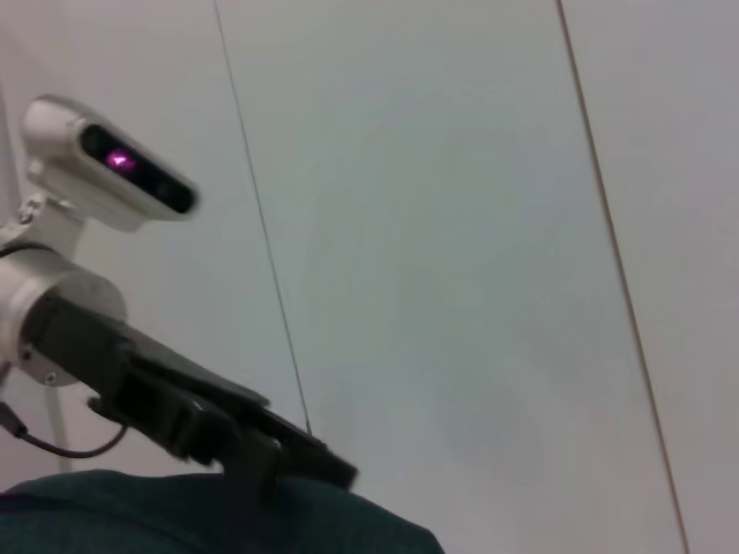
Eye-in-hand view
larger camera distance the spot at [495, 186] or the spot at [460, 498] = spot at [460, 498]
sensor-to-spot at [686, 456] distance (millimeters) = 441
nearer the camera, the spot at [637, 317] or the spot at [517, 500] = spot at [637, 317]
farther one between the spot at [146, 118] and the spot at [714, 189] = spot at [146, 118]
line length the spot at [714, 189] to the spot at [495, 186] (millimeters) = 151
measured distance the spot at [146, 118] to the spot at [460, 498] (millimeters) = 602
